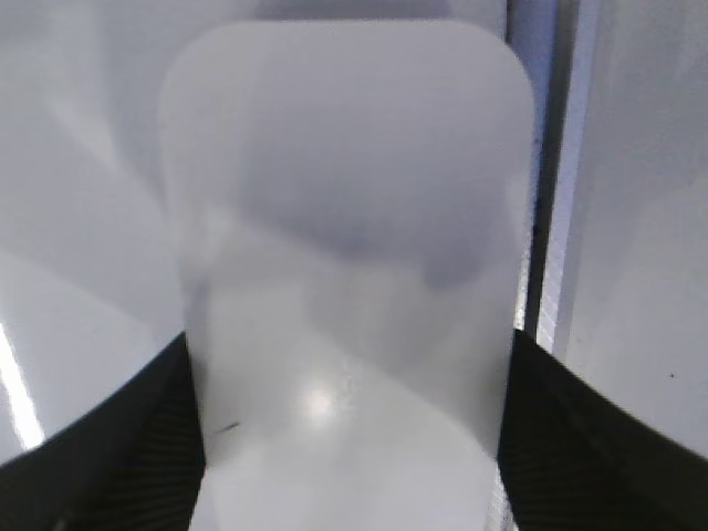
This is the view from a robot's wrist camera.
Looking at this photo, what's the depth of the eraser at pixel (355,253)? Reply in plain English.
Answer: The eraser at pixel (355,253) has a depth from the camera of 9.6cm.
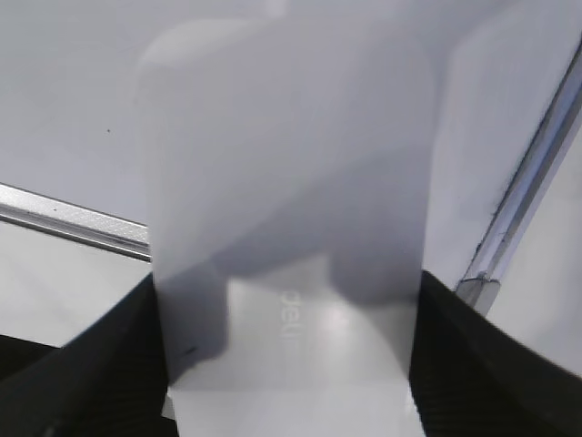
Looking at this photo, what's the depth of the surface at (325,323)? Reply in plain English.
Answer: The surface at (325,323) has a depth from the camera of 11.2cm.
